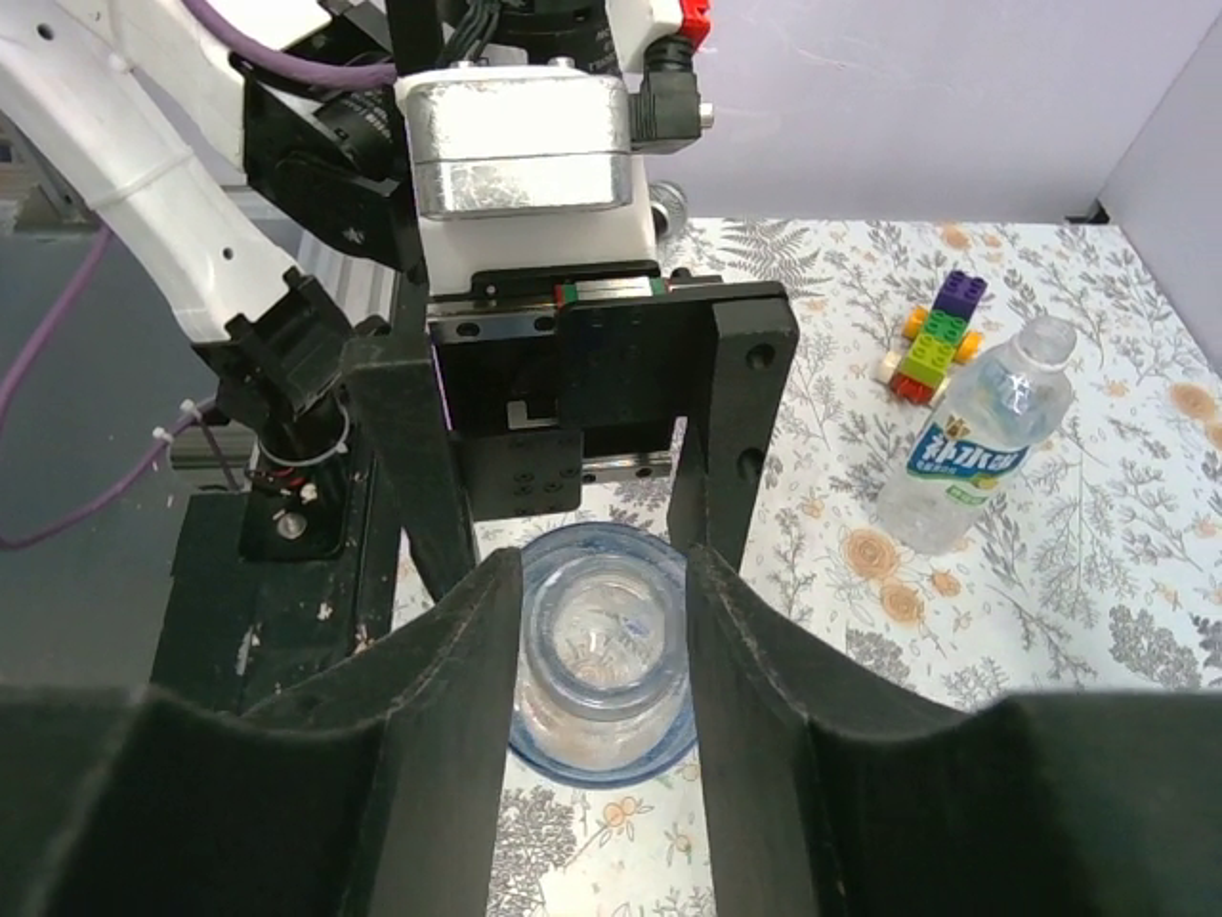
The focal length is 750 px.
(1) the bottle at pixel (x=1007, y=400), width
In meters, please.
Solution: Roughly 0.059 meters.
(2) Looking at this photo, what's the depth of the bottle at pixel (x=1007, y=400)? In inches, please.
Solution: Maybe 16.6 inches.
